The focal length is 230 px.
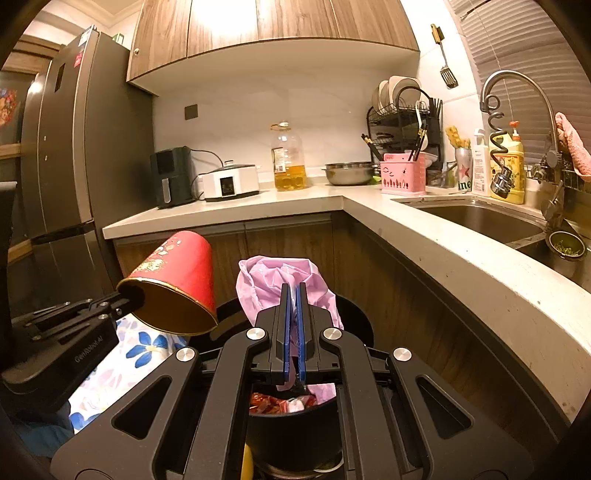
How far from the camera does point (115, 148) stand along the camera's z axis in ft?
2.505

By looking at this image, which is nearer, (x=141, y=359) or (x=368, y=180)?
(x=141, y=359)

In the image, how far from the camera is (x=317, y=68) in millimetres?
1065

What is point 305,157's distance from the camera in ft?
3.991

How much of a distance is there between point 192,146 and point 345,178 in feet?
2.925

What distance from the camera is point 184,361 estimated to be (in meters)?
0.064

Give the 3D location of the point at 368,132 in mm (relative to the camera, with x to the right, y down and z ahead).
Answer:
(449, -609, 1189)

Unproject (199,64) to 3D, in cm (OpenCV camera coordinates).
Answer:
(-47.4, -86.2, 82.1)

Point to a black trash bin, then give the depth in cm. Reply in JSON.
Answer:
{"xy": [355, 314], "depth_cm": 27.6}

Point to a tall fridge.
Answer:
(63, 148)

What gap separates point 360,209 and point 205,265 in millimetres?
433

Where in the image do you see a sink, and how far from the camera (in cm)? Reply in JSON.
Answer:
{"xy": [480, 218], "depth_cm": 53.5}

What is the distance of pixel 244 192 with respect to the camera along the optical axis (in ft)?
3.171

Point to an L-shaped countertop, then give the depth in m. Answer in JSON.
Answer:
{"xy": [443, 255], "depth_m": 0.217}

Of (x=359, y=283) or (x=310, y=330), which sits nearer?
(x=310, y=330)

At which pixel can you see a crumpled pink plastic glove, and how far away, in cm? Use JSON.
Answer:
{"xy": [277, 283], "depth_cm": 13.5}

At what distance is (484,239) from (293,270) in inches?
10.91

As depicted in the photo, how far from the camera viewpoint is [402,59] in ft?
2.821

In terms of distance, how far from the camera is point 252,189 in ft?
3.277

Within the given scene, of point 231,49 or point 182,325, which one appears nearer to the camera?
point 182,325

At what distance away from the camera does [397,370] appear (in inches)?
2.37

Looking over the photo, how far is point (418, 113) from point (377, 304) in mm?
771
